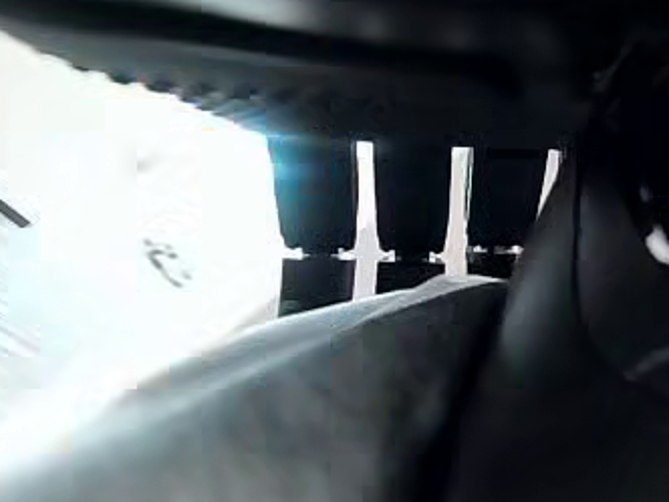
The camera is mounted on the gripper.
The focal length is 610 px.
Between the spot at pixel [69, 55] and the spot at pixel [526, 228], which is nearer the lens? the spot at pixel [69, 55]
Guess how far the spot at pixel [506, 414] is from the lens. 7.2 cm
Looking at this photo, is the spot at pixel [635, 494] farther from the camera than the spot at pixel [3, 482]? Write 1 for yes and 0 for no. 0
Now find how far the spot at pixel [69, 55] is from the spot at pixel [250, 115]. 2.0 cm
What is the direct line distance between the spot at pixel [506, 414] and the spot at pixel [635, 494]? 1.8 cm
Work out how far the spot at pixel [3, 482] is from the spot at pixel [526, 228]. 9.9 cm
